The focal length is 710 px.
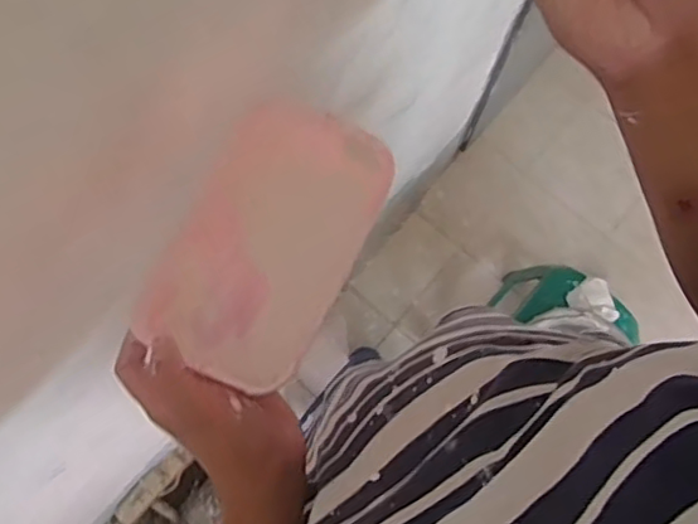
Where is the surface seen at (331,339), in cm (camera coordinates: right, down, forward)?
(-4.7, 21.4, 196.1)

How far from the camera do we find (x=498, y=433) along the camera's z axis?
344 mm

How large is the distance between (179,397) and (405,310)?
163.9 centimetres

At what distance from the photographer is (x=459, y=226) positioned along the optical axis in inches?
85.25

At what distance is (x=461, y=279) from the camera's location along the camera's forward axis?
6.652ft

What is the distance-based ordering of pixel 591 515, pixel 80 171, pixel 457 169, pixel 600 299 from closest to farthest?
1. pixel 591 515
2. pixel 80 171
3. pixel 600 299
4. pixel 457 169

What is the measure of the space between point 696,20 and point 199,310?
34.6 centimetres

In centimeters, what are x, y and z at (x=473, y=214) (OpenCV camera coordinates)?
(37.9, -14.4, 217.1)

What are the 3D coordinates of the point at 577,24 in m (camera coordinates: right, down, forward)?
(0.102, -0.106, 0.318)

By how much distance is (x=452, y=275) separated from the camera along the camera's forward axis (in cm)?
202.2

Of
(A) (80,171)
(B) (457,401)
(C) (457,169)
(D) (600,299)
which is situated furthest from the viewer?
(C) (457,169)

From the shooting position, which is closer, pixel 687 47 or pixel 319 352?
pixel 687 47

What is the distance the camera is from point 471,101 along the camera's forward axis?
64.71 inches

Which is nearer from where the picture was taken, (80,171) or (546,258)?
(80,171)

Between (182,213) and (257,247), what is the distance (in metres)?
0.057

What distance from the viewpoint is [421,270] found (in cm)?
201.3

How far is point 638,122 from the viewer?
0.347 meters

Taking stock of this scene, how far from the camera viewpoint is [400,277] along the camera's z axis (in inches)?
79.49

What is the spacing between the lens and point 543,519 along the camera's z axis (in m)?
0.269

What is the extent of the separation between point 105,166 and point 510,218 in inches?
73.66

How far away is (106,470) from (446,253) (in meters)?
1.196

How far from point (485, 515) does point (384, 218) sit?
1760mm

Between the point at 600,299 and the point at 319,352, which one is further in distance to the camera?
the point at 319,352
